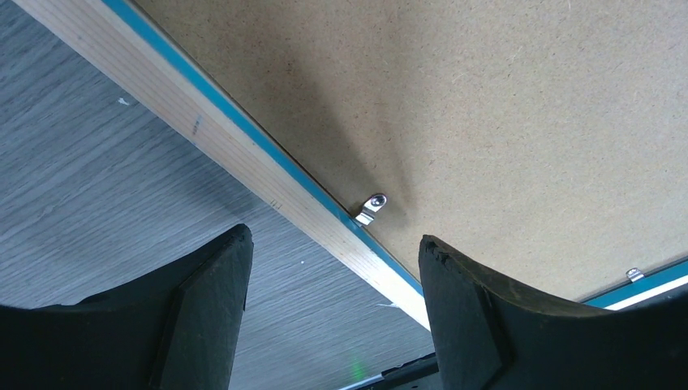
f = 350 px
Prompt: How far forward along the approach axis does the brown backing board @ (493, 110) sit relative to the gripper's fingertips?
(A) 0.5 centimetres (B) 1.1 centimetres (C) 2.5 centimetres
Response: (C)

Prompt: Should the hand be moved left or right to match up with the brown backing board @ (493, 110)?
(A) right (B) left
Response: (A)

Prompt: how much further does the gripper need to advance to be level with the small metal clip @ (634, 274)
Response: 2.9 centimetres

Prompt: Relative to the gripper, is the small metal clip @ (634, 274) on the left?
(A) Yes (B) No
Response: (B)

